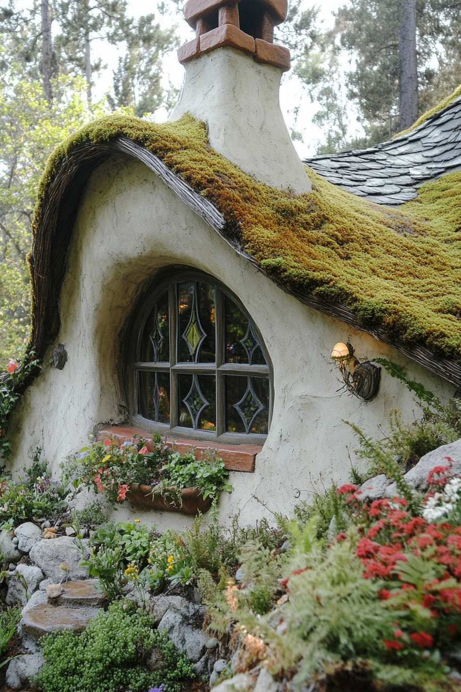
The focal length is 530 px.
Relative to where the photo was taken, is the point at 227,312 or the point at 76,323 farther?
the point at 76,323

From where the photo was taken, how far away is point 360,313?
277 cm

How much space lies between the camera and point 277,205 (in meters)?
3.57

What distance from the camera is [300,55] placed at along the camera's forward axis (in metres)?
15.1

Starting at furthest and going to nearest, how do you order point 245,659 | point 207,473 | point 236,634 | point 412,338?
point 207,473 > point 412,338 > point 236,634 > point 245,659

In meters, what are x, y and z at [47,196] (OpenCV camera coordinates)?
(-1.47, -1.20, 4.20)

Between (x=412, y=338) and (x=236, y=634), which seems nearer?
(x=236, y=634)

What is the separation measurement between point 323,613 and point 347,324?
71.2 inches

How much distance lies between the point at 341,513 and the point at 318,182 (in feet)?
10.6

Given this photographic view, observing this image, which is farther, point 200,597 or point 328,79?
point 328,79

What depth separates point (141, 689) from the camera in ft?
8.78

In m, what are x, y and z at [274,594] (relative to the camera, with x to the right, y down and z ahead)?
(0.19, 1.08, 2.30)

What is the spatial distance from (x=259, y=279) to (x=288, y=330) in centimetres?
38

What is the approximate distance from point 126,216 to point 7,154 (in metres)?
11.3

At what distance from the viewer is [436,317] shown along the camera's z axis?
291cm

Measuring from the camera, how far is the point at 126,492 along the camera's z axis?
385 centimetres

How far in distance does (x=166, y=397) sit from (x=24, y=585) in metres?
1.72

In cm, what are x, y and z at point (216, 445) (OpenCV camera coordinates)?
(-10, 71, 373)

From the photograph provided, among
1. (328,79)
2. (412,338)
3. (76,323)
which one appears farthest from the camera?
(328,79)

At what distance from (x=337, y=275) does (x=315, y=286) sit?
0.23 meters

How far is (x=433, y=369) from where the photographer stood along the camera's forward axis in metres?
2.64

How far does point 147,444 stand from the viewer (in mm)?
4030

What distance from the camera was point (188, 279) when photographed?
4.19 meters
